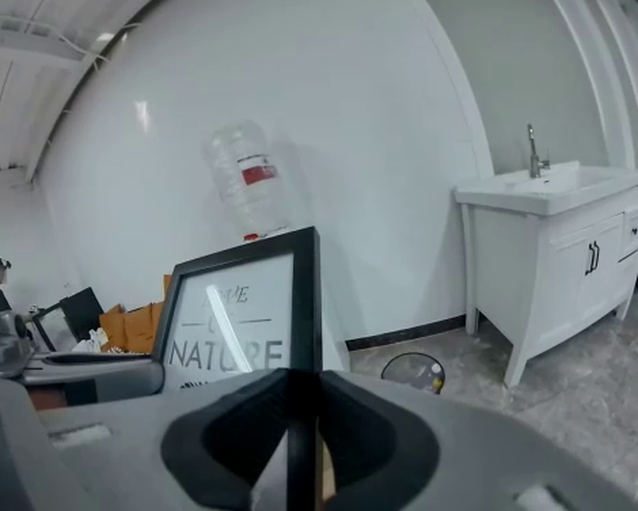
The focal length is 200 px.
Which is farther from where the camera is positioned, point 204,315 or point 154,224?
point 154,224

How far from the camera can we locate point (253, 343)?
0.388 ft

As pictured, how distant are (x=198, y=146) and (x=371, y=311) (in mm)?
1345

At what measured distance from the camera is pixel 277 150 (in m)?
0.93

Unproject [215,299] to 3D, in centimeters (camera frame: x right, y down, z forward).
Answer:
(-7.7, 3.2, 13.8)

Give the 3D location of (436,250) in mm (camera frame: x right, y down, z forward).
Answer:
(609, -29, 1000)

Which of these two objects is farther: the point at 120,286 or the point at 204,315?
the point at 120,286

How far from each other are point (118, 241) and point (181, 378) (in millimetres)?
1839

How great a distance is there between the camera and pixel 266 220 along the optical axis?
2.635 ft

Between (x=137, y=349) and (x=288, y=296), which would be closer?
(x=288, y=296)

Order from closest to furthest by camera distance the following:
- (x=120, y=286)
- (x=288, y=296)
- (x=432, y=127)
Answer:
(x=288, y=296)
(x=432, y=127)
(x=120, y=286)

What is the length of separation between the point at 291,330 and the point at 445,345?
4.129 ft

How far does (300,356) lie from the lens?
0.353ft

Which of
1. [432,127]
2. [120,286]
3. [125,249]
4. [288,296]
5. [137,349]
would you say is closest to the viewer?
[288,296]

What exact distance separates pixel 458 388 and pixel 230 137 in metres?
1.46

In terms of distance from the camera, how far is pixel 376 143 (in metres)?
0.88

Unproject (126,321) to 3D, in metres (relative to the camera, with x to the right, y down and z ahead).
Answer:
(-1.588, 0.531, 1.238)

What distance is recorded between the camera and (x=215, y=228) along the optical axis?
108.2cm

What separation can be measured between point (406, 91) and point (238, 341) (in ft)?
3.79

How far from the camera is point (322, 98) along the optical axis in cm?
83.9

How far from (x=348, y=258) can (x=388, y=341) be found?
0.60m

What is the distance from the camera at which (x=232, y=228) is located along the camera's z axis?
1072 millimetres

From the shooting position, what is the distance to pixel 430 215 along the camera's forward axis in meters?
0.95
